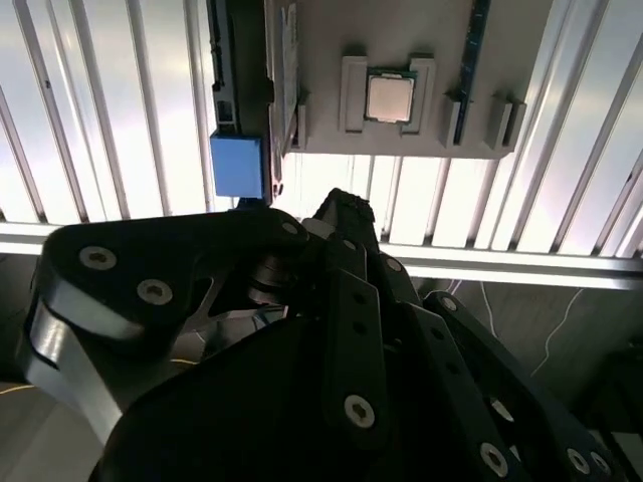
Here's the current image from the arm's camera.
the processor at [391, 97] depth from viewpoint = 28.6 cm
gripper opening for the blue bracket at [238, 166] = 2.1 cm
